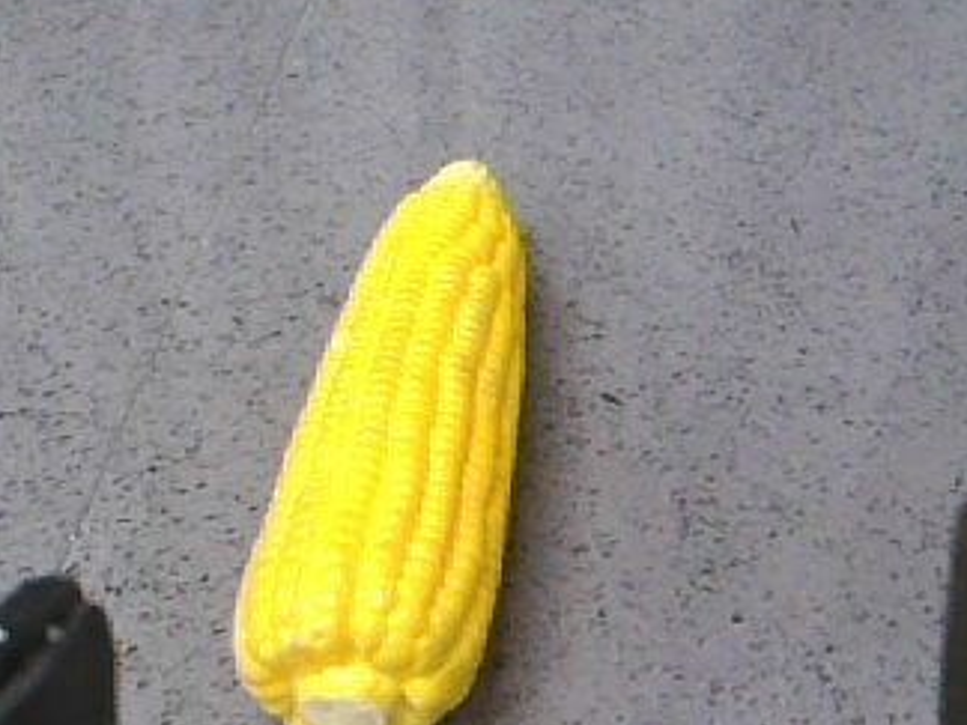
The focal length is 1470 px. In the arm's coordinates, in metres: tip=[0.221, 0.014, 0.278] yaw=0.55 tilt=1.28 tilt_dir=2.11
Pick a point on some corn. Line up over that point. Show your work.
Corn: at (371, 586)
Going straight down, the gripper lands: below the picture
Gap right in the picture ≈ -0.032 m
Gap up in the picture ≈ 0.113 m
Picture right, in the arm's axes = (cos(yaw), sin(yaw)) = (cos(0.55), sin(0.55)) = (0.853, 0.523)
Picture up, in the arm's axes = (-sin(yaw), cos(yaw)) = (-0.523, 0.853)
Move = gap right × picture right + gap up × picture up = -0.032 × (0.853, 0.523) + 0.113 × (-0.523, 0.853) = (-0.086, 0.080) m
Goal = tip + move = (0.221, 0.014) + (-0.086, 0.080) = (0.135, 0.094) m
Length of the move = √((-0.086)² + 0.080²) = 0.117 m
Lined up before the move (within 0.02 m)? 0.117 ≥ 0.02, so no
